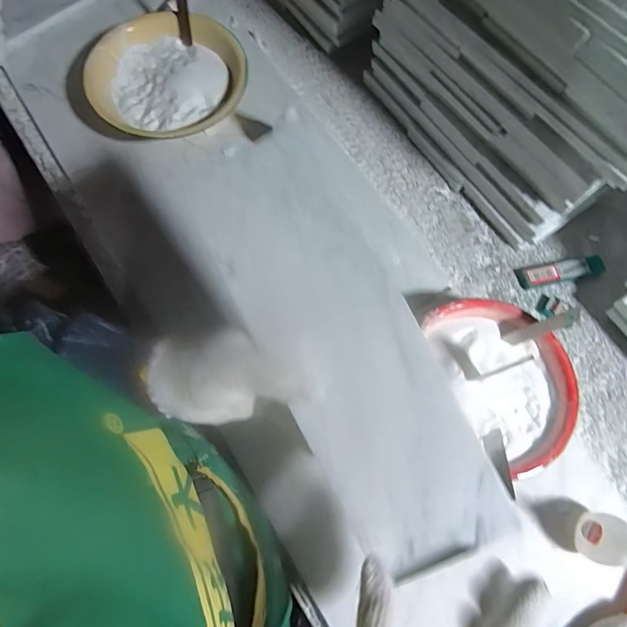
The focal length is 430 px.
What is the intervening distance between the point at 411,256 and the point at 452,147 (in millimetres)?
146

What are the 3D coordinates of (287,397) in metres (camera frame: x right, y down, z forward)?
(-0.017, 0.054, 0.276)

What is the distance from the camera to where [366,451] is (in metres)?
0.28

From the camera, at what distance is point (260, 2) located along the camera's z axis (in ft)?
2.03

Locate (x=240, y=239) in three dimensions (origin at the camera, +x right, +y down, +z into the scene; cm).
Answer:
(-4.9, -5.0, 28.9)

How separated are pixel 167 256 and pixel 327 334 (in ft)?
0.93

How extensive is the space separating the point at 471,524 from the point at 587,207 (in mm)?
418

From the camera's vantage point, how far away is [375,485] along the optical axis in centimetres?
28.3

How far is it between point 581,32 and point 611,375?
34.3cm

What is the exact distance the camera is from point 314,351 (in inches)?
10.95

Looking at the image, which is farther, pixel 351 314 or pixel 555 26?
pixel 555 26

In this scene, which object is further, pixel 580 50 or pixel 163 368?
pixel 580 50

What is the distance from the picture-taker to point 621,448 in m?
0.45

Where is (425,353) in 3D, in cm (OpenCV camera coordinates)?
(7.2, 2.5, 27.3)

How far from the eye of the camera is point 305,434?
280 mm

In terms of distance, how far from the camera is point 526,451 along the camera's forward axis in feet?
1.32

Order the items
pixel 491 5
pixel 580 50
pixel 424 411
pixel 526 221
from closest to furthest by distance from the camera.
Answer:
pixel 424 411 → pixel 580 50 → pixel 491 5 → pixel 526 221

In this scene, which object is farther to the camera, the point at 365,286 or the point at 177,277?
the point at 177,277

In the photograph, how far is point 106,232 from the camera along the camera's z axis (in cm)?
50.1

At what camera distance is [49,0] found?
601mm

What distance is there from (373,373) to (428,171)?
367 millimetres

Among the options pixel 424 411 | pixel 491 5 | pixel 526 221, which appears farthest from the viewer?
pixel 526 221

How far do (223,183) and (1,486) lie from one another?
0.21 metres
